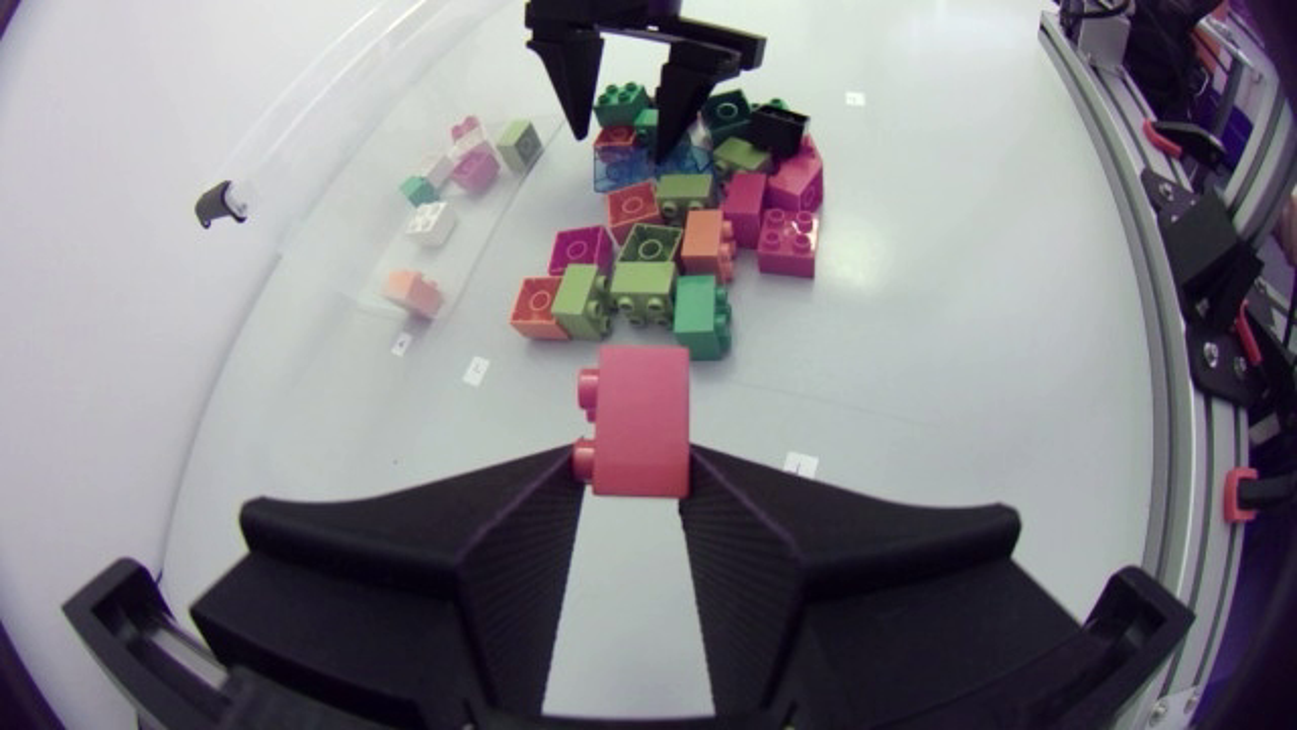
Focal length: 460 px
the green brick seen at (x=700, y=327) len = 4 centimetres
the green brick seen at (x=700, y=327) width across = 3 centimetres
the magenta brick seen at (x=791, y=230) depth estimate = 23 centimetres
